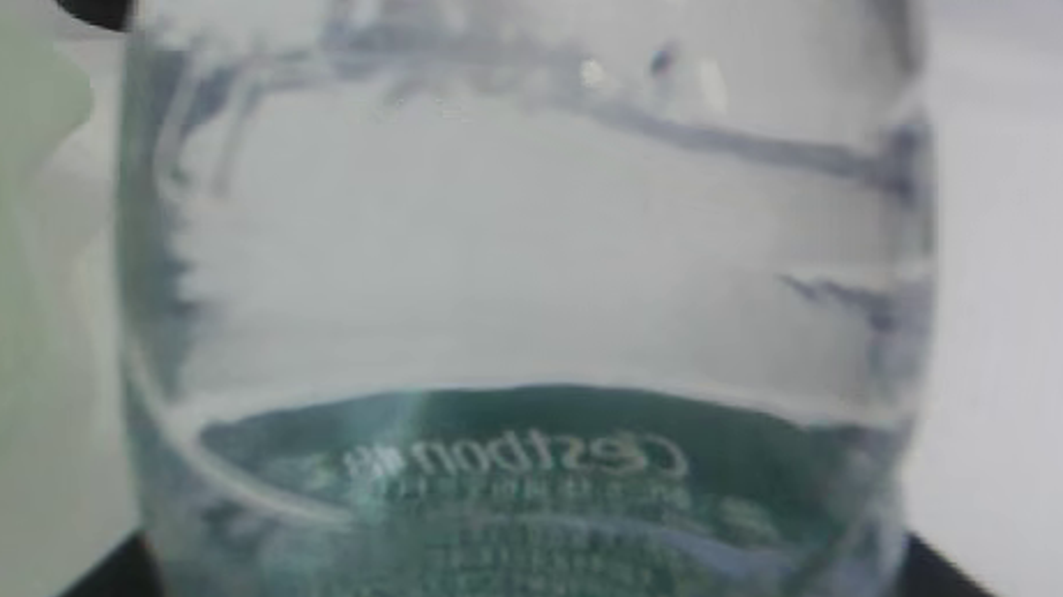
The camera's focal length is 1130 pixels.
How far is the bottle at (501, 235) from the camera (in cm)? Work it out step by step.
True size ≈ 17.9 cm
Endpoints: (121, 235), (930, 235)
Size in pixels = 930 − 121 = 809 px
Distance from the camera = focal length × true size / size in pixels = 1130 × 17.9 / 809 = 25.0 cm
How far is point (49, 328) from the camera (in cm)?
22.6
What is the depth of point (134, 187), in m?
0.257
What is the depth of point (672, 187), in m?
0.266
